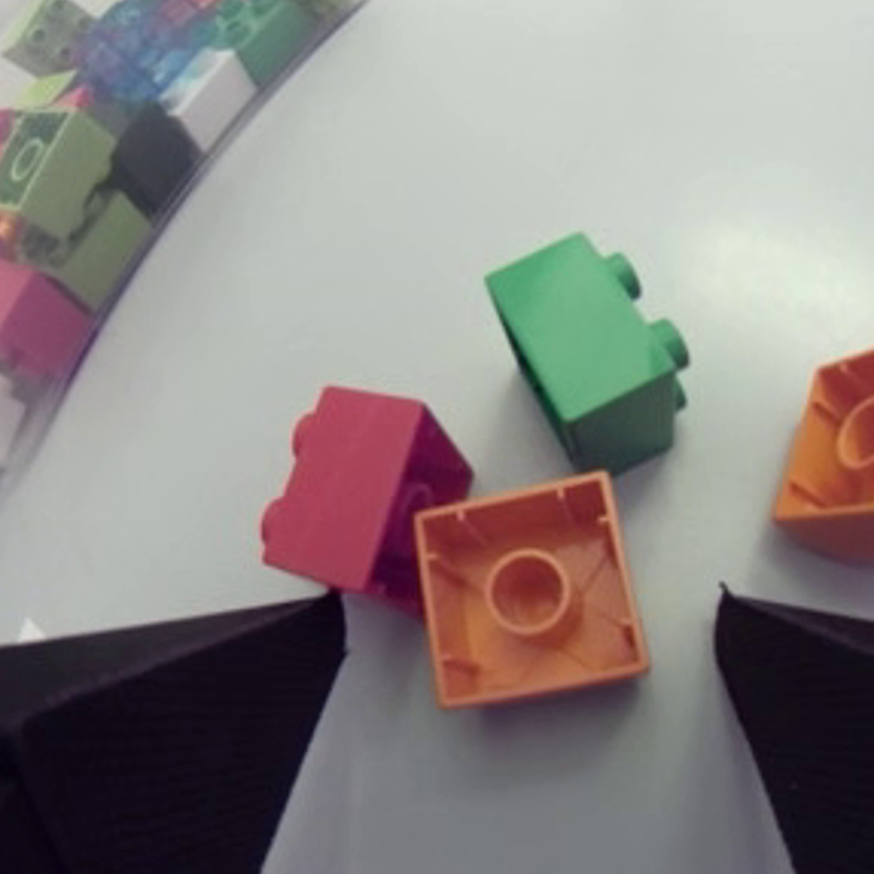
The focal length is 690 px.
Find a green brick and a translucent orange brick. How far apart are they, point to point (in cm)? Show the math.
Green brick: at (601, 360), depth ≈ 10.4 cm
Translucent orange brick: at (528, 577), depth ≈ 10.5 cm
Offset in the image plane ≈ 3.5 cm
Depth offset = 10.5 − 10.4 = 0.1 cm
Distance = √(offset in the image plane² + depth offset²) = √(3.5² + 0.1²) = 3.5 cm
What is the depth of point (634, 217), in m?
0.153
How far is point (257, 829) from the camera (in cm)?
7.2
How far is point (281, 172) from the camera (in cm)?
18.3
